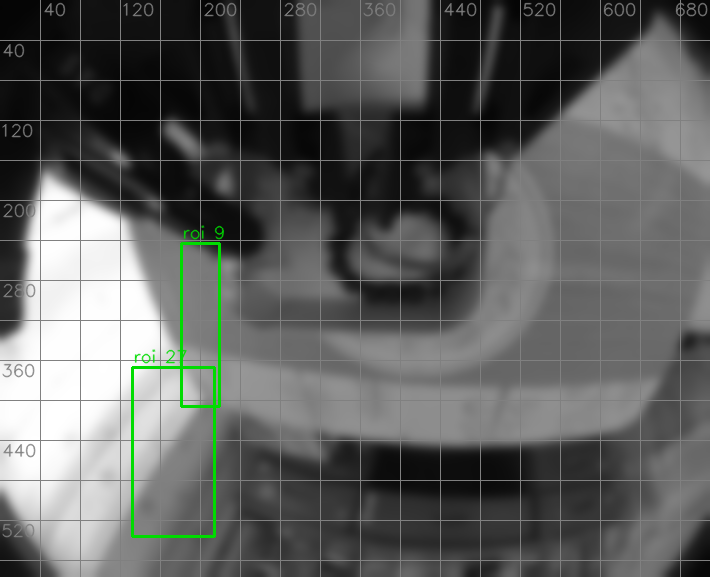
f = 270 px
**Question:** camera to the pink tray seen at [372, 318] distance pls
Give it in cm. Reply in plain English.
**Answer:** In camera coordinates, the pink tray seen at [372, 318] has a depth of 18.9 cm.

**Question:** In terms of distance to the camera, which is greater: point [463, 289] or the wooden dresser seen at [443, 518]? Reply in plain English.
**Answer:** Checking point [463, 289] against the wooden dresser seen at [443, 518], the farther from the camera turns out to be the wooden dresser seen at [443, 518].

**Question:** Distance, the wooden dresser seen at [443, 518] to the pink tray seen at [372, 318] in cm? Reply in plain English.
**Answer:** The real-world distance between the wooden dresser seen at [443, 518] and the pink tray seen at [372, 318] is approximately 69.9 cm.

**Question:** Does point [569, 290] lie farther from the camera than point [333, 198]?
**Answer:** Yes

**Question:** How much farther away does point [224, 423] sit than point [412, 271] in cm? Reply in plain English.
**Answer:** The extra depth of point [224, 423] over point [412, 271] is 52.9 cm.

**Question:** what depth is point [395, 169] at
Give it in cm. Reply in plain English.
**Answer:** From the viewpoint of this photo, point [395, 169] is 8.1 cm away.

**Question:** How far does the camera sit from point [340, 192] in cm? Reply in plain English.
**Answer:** The distance between the lens and point [340, 192] is 9.4 cm.

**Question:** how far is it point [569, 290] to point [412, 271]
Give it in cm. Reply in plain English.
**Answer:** Point [569, 290] and point [412, 271] are 12.5 cm apart.

